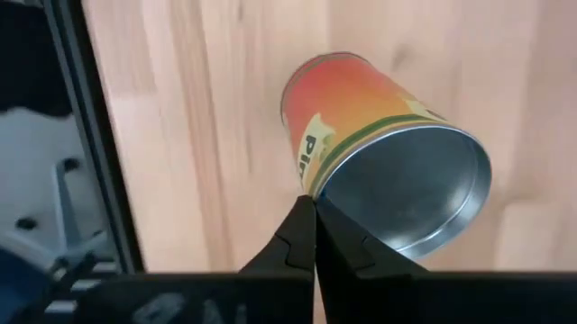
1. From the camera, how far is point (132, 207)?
0.27 meters
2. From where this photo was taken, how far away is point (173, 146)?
0.24 meters
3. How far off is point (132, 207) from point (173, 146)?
0.08 meters
